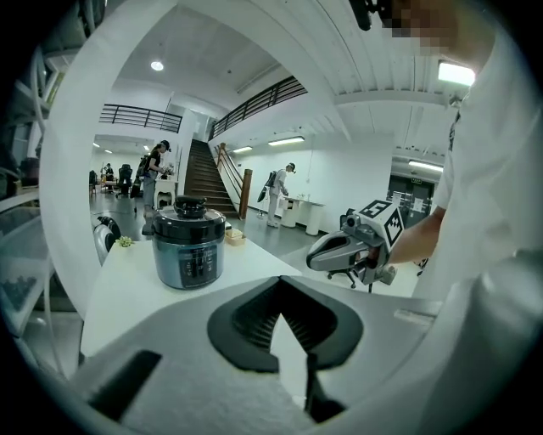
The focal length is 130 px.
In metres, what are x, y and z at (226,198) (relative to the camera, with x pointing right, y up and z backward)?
(-1.376, 0.503, -3.513)

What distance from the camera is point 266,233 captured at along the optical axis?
102.99 inches

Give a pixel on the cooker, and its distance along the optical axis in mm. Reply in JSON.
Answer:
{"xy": [189, 245], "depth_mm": 302}

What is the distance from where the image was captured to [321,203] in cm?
310.3

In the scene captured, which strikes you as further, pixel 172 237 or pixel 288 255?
pixel 288 255

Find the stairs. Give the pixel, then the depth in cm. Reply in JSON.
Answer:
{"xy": [203, 173], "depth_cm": 359.8}

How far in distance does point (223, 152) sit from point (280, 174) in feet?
8.538

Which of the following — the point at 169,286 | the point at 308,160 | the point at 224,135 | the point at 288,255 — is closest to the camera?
the point at 169,286

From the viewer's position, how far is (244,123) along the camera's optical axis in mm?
3230

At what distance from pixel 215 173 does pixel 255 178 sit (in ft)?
4.803

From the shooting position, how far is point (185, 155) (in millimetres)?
2017

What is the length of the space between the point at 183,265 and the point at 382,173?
3303 mm

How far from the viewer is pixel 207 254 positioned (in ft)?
1.110

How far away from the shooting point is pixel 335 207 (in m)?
2.889

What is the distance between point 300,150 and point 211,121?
4951 mm

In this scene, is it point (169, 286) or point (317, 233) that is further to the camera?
point (317, 233)

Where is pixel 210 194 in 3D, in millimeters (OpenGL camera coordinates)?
(-1729, 596, -3261)

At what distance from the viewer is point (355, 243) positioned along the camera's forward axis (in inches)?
8.32

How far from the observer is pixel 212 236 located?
35.9 centimetres
